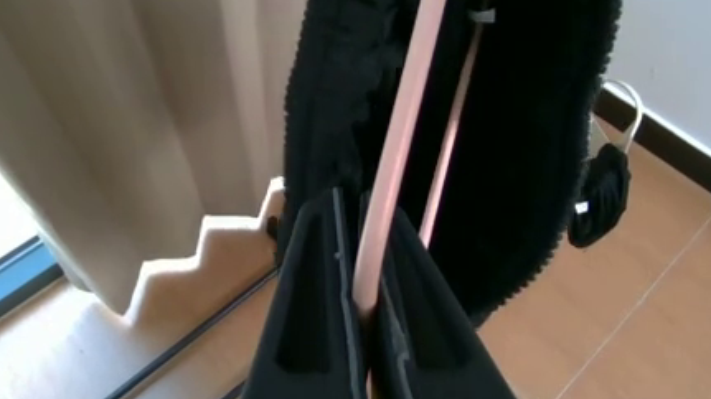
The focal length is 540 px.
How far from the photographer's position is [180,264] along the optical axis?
1255 mm

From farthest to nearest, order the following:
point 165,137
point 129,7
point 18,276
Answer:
point 18,276 > point 165,137 > point 129,7

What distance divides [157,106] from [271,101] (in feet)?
0.860

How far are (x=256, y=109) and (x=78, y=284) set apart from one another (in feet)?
1.700

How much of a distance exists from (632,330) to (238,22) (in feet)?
3.547

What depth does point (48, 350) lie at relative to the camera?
1.117 m

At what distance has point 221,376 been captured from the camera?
3.667 ft

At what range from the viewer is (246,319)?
1198mm

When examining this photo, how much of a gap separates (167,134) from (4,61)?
0.340 metres

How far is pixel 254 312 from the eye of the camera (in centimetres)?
120.6

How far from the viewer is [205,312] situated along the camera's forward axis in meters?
1.199

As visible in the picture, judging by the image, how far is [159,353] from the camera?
3.719ft

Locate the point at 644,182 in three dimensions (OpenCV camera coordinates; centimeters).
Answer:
(77.0, -4.4, 150.6)

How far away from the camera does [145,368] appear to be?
1.113m

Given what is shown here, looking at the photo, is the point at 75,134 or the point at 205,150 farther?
the point at 205,150

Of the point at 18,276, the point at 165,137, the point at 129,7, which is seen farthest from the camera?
the point at 18,276

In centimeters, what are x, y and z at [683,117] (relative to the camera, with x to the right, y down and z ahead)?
(84.3, -20.8, 146.6)

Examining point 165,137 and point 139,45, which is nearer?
point 139,45

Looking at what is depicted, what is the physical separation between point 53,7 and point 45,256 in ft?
2.487

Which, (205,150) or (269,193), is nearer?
(205,150)

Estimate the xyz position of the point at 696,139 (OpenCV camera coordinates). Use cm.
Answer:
(88.0, -15.4, 147.0)

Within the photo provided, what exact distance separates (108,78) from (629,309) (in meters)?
1.207

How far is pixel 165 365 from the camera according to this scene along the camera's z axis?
1121 mm
